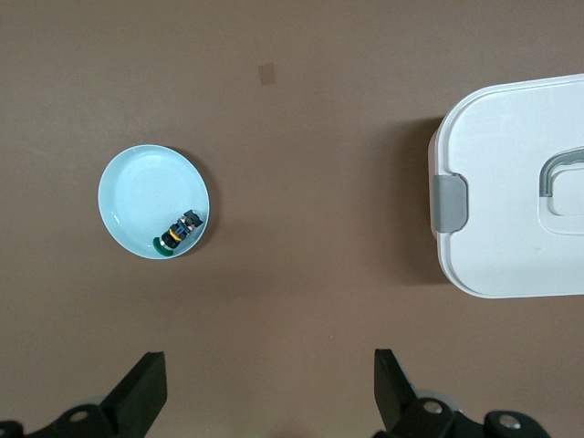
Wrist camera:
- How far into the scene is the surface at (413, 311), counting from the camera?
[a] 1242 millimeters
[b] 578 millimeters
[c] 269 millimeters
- b
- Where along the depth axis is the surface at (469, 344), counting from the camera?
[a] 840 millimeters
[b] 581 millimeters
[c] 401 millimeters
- b
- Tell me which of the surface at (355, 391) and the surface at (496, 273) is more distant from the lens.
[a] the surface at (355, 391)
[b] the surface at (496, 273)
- a
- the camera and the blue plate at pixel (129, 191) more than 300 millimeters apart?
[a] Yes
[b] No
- a
